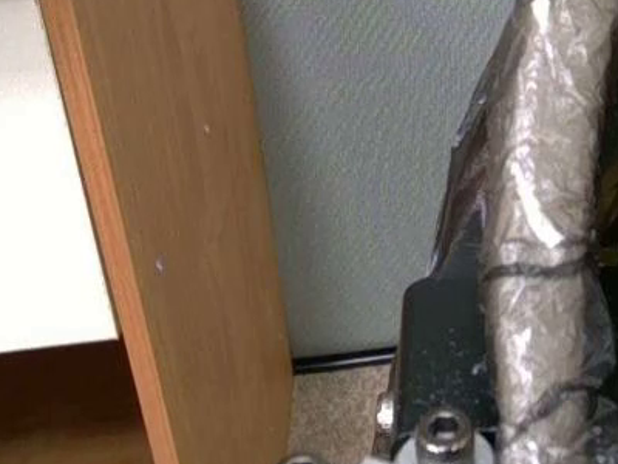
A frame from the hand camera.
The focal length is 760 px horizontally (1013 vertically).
In camera coordinates, the point at (291, 415) has a depth of 0.720 m.
The point at (195, 246) sits 0.447 m from the camera.
The point at (196, 184) appears at a camera distance of 0.458 m.
